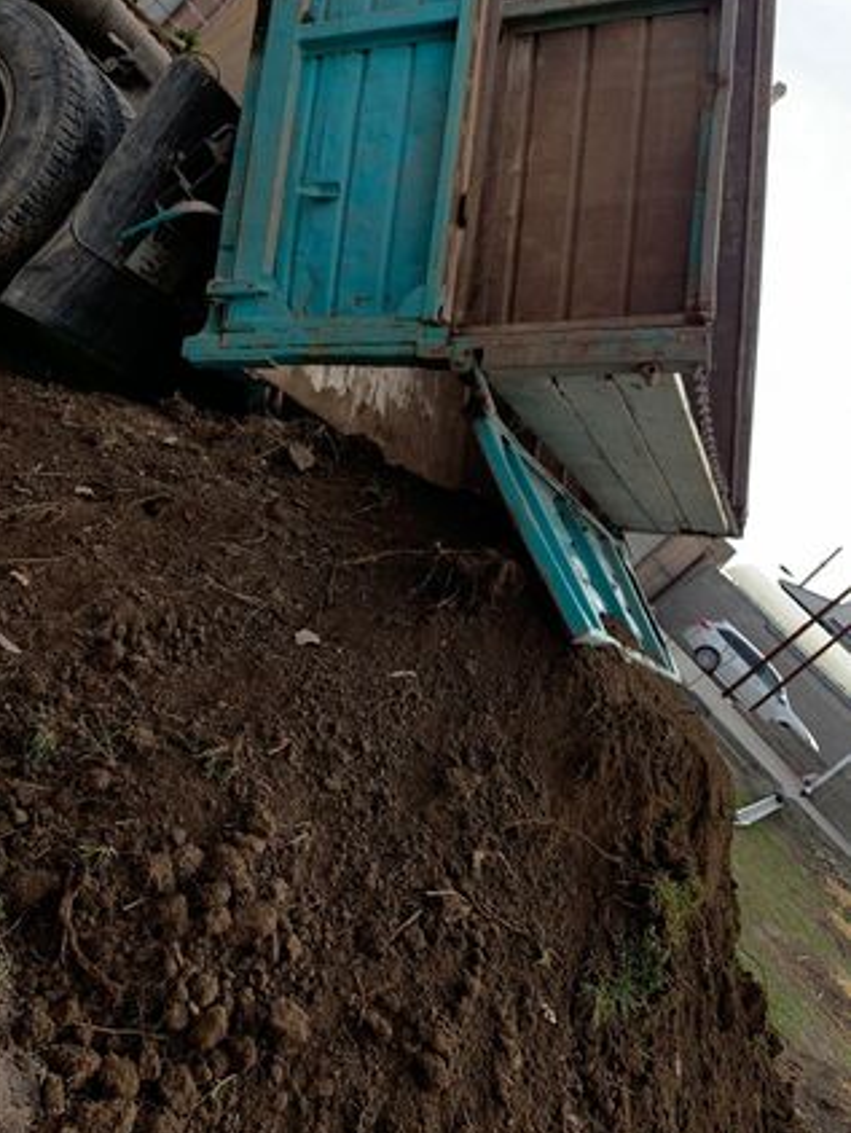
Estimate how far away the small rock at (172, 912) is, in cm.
184.4
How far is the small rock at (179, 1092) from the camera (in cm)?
168.7
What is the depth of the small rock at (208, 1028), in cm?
176.8
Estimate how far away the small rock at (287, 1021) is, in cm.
187.4
